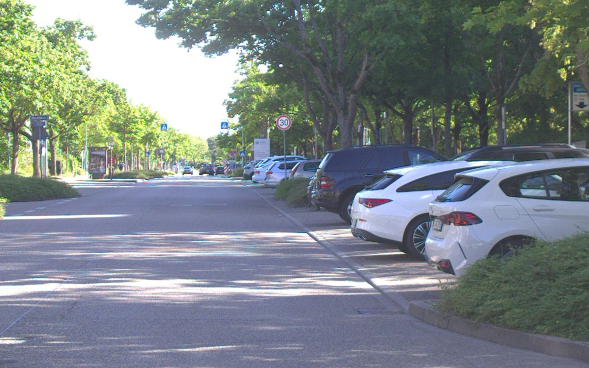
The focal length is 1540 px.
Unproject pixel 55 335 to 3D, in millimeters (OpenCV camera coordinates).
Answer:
(-2106, 1324, 13525)

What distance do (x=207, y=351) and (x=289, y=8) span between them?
45738 mm

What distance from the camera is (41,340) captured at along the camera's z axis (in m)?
13.0

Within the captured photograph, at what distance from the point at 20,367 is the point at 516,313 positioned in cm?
441

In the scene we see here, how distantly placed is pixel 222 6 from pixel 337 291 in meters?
30.8

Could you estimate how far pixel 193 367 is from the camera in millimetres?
11492

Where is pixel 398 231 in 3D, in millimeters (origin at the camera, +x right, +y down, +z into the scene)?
(1500, 687, 22379)

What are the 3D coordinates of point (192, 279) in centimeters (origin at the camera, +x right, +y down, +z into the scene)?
(-133, 124, 1997)

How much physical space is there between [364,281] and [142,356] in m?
8.25

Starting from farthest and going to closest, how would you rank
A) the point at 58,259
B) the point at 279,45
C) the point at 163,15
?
the point at 279,45
the point at 163,15
the point at 58,259

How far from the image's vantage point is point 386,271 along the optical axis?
21.3m

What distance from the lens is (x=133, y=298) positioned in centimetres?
1724

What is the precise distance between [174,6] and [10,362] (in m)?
36.9

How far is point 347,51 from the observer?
58115mm

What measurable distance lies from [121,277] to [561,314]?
333 inches

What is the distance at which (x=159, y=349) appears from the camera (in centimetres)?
1252

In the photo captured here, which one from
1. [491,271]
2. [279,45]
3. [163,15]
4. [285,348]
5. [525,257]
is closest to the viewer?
[285,348]

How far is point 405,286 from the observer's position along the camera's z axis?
62.5ft

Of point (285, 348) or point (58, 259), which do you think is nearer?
point (285, 348)

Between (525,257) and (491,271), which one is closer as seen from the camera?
(491,271)

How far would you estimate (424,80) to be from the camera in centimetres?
5856

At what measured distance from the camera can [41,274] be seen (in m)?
20.6

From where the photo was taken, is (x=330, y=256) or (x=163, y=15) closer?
(x=330, y=256)
